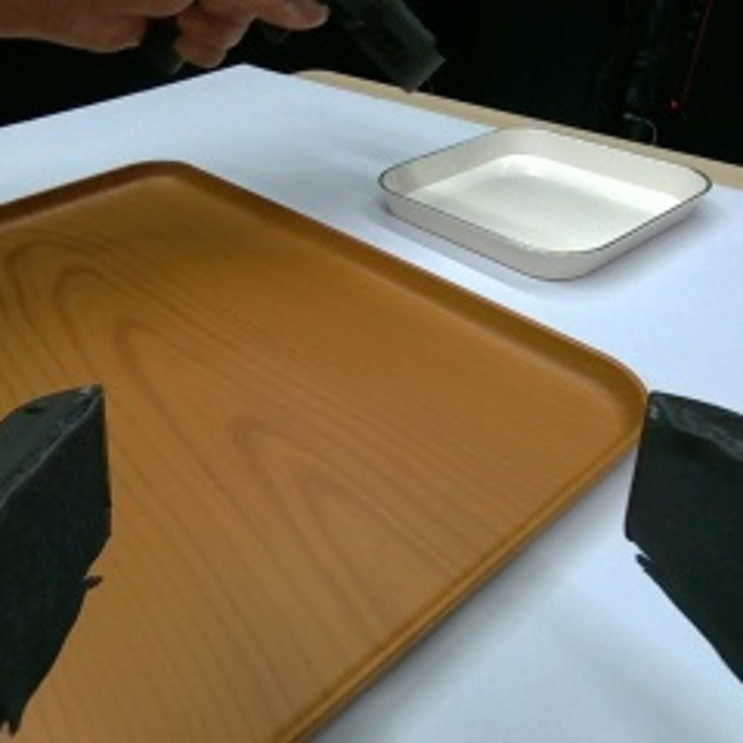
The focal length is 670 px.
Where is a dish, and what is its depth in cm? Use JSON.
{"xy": [543, 193], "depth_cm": 41.2}
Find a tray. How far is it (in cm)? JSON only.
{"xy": [159, 404], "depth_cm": 27.8}
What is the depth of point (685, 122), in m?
1.582
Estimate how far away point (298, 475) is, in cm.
24.1
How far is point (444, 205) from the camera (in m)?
0.411
